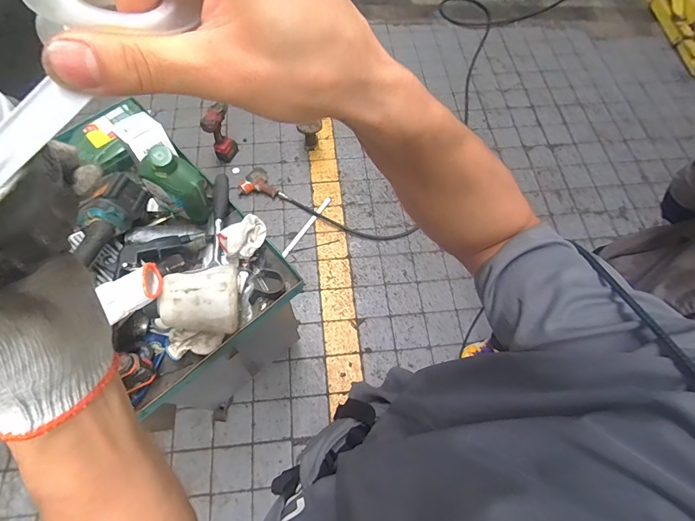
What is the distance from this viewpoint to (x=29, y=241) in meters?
0.158

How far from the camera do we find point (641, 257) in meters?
0.745

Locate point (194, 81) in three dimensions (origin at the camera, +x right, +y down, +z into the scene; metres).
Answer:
(-0.064, -0.075, 0.153)

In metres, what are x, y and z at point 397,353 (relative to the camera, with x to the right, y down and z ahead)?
(0.220, 0.410, 1.597)

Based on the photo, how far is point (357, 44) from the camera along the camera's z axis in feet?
0.548

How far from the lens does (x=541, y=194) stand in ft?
6.551

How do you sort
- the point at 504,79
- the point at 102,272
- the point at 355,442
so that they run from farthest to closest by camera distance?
the point at 504,79 → the point at 102,272 → the point at 355,442

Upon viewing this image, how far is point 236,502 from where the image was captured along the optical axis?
133.4 cm

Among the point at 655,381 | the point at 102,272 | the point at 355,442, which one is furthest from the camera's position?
the point at 102,272

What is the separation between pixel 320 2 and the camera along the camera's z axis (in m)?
0.154

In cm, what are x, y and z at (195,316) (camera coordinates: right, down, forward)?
(-25.6, 9.5, 61.1)

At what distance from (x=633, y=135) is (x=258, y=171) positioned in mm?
2254

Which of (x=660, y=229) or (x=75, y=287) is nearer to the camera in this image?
(x=75, y=287)

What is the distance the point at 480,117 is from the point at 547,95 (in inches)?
19.17

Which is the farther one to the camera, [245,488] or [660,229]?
[245,488]

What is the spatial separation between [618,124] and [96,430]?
9.357 feet

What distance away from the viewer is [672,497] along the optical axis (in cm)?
18.4

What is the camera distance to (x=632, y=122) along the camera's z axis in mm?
2271

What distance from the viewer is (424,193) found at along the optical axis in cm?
28.6

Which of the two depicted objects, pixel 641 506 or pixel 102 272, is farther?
pixel 102 272

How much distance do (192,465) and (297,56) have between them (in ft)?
5.324

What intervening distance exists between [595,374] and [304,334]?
1.423 meters

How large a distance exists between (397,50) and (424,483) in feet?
9.271
